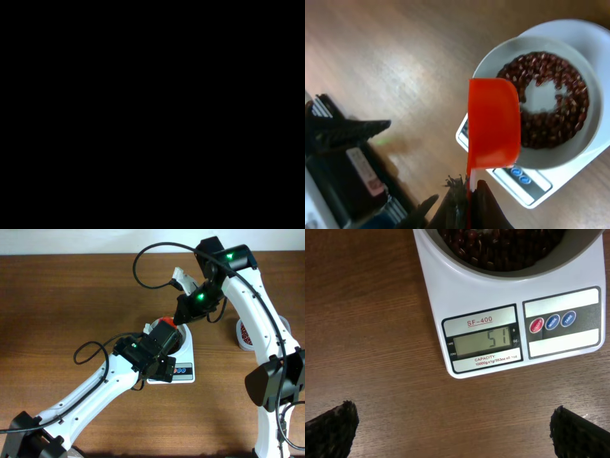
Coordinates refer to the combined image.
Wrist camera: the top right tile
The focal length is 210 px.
**In this wrist-cam shot, is the white bowl seen at (544, 96) right of the fingers? Return a boolean.**
true

**In this wrist-cam shot, is the red scoop seen at (493, 121) right of the fingers? Return a boolean.**
true

**Estimate how far from the lens the white bowl seen at (544, 96) is. Use m.**
About 0.215 m from the camera.

**How far forward along the gripper's pointing direction does the red scoop seen at (493, 121) sit relative to the gripper's fingertips? Use m.**
Roughly 0.027 m ahead of the tips.

